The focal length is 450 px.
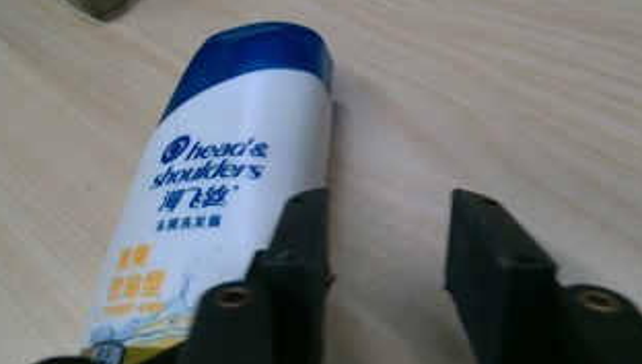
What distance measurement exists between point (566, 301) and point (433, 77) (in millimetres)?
111

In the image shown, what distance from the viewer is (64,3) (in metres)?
0.226

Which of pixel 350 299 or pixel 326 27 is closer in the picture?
pixel 350 299

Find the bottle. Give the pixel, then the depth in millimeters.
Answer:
(219,182), 113 millimeters

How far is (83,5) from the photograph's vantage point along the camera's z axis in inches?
8.06

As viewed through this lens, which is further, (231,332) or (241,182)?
(241,182)

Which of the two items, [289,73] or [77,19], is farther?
[77,19]

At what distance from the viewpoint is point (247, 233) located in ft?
0.334

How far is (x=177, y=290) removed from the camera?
92 mm

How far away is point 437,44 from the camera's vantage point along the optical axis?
6.57 inches

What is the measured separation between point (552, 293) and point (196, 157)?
89 mm

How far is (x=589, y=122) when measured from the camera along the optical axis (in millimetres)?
140

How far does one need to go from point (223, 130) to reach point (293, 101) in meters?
0.021

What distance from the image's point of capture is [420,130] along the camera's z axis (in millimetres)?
151

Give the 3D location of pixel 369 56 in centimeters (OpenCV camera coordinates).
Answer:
(1.9, -4.8, 17.1)

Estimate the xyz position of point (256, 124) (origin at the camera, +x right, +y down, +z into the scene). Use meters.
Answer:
(-0.017, -0.015, 0.121)

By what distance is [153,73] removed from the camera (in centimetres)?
18.9

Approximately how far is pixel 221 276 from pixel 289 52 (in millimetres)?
76
